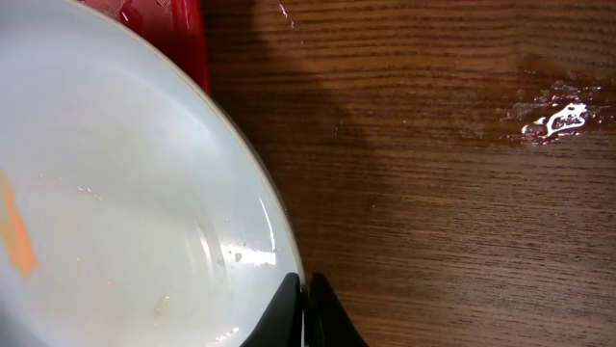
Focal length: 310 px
Relative to my fingers, the glossy round plate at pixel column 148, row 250 is on my left.
The forward offset of the red tray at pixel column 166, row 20 from the gripper's fingertips along the approach axis is 4.5cm.
The vertical component of the red tray's offset from the gripper axis, in the wrist image, is 7.4cm up.
In the pointing direction, the distance still to close between the jaws and the glossy round plate is 2.2cm.
The side offset from the fingertips to the red tray works out to 4.7cm to the left.
